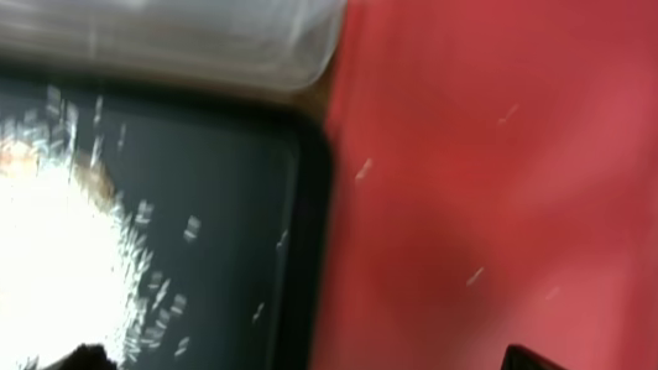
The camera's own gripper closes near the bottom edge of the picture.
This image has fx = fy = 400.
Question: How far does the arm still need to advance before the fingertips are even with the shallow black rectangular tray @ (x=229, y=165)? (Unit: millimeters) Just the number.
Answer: 135

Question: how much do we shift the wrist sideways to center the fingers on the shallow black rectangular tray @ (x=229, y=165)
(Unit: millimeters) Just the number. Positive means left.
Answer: 42

